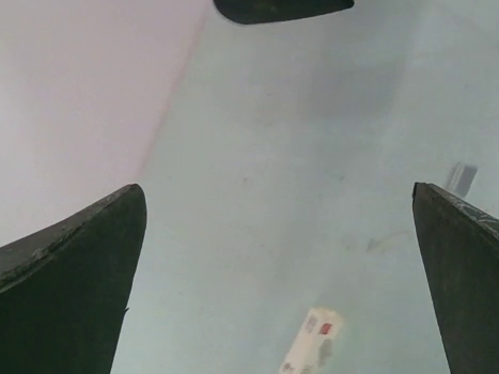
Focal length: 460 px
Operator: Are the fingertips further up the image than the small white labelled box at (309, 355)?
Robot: Yes.
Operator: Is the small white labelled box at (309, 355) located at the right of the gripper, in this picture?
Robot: yes
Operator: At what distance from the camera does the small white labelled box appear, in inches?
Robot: It's about 13 inches away.
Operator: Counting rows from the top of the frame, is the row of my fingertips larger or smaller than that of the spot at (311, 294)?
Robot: The row number is smaller for the fingertips.
